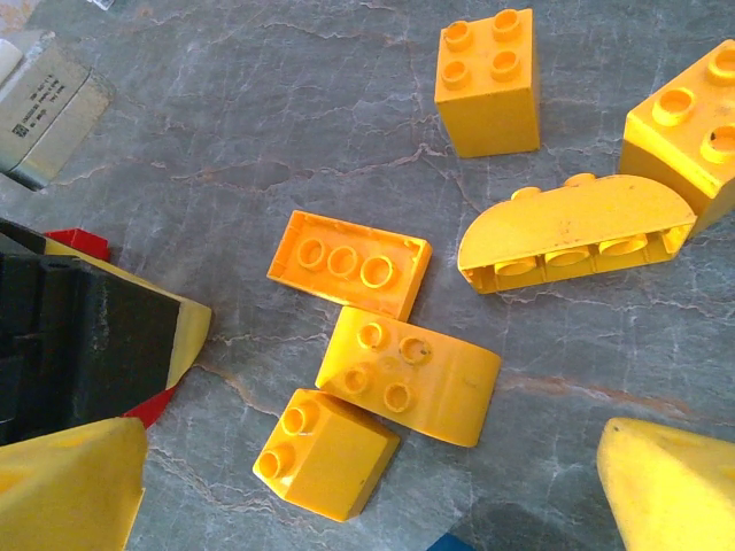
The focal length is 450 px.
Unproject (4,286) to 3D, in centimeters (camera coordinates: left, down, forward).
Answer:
(10.4, 0.4, 12.5)

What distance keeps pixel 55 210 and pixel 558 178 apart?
309mm

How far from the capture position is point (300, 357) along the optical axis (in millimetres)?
187

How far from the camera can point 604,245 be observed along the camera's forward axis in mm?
128

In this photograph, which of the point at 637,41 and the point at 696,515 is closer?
the point at 696,515

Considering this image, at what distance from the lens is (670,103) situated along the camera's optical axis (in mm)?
120

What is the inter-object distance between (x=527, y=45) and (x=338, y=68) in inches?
4.50

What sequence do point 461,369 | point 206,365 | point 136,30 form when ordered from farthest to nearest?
point 136,30 > point 206,365 > point 461,369

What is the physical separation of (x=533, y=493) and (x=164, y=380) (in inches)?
5.41

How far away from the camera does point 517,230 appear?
0.134 metres

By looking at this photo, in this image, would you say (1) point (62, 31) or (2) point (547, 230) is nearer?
(2) point (547, 230)

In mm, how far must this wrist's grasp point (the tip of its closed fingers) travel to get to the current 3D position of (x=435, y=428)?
54

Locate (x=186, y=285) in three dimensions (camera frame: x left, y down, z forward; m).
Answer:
(0.094, 0.007, 0.226)

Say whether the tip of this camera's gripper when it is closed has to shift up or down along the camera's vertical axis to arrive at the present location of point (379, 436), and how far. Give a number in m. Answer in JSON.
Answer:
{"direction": "down", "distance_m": 0.020}

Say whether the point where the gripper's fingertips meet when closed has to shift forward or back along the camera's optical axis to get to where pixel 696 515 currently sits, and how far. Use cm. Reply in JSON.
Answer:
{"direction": "back", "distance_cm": 2.6}

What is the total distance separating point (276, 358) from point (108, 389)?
0.063 m

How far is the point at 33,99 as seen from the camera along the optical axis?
13.2 centimetres

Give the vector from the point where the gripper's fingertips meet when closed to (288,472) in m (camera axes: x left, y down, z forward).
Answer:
(0.027, 0.029, 0.050)

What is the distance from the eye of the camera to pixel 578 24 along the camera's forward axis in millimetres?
183

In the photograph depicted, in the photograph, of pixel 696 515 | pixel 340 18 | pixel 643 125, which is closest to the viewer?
pixel 696 515

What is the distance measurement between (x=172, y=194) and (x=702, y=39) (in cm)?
25.2

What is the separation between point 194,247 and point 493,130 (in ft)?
0.517

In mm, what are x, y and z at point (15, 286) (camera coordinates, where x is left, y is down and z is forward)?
(103, 4, 128)

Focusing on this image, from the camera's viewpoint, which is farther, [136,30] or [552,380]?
[136,30]

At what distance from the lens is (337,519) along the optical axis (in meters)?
0.148

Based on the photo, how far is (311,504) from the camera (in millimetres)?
144

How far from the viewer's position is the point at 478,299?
0.538 feet
